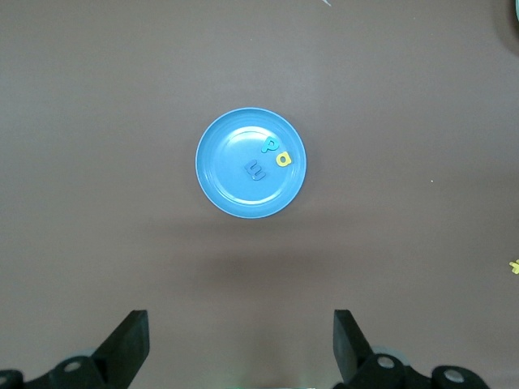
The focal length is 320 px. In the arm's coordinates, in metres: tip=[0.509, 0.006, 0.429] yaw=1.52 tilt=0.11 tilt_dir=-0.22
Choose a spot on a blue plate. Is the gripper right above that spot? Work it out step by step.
Blue plate: at (251, 156)
Going straight down, the gripper lands at: (260, 185)
Error right in the image: about -0.015 m
Error up in the image: about 0.055 m
Image right, in the arm's axes = (cos(yaw), sin(yaw)) = (cos(1.52), sin(1.52)) = (0.051, 0.999)
Image up, in the arm's axes = (-sin(yaw), cos(yaw)) = (-0.999, 0.051)
Move = error right * image right + error up * image up = -0.015 * (0.051, 0.999) + 0.055 * (-0.999, 0.051) = (-0.056, -0.012) m
Target = tip + move = (0.509, 0.006) + (-0.056, -0.012) = (0.453, -0.006) m
Length of the move = sqrt((-0.056)^2 + (-0.012)^2) = 0.057 m
Lined up (within 0.02 m)? 0.057 >= 0.02, so no
